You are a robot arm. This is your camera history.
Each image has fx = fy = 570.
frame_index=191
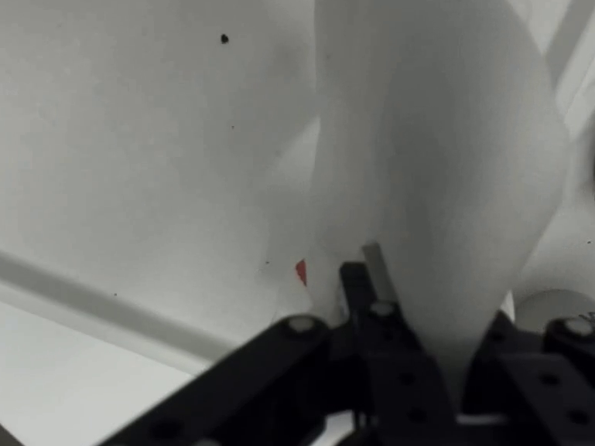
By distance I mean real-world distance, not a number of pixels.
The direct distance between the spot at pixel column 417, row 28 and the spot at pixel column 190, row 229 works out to 23 cm.
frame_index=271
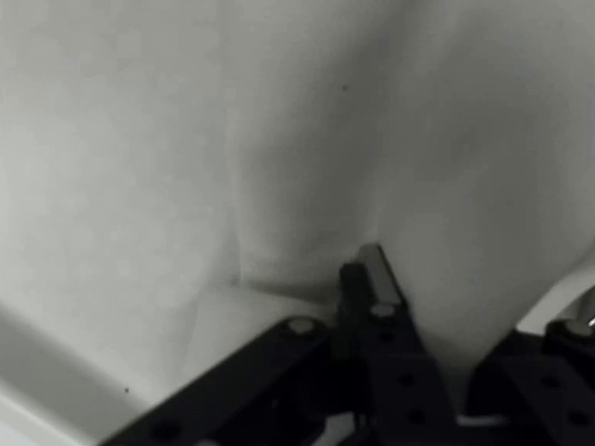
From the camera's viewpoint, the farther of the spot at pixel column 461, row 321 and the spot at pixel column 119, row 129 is the spot at pixel column 119, row 129.
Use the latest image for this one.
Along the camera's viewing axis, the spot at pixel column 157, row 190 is 18 cm out.
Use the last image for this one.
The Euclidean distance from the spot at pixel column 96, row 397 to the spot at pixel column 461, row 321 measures 14 cm.
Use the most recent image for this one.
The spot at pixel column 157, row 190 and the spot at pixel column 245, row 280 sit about 4 cm from each other.
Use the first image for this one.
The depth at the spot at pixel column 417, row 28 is 14 cm.
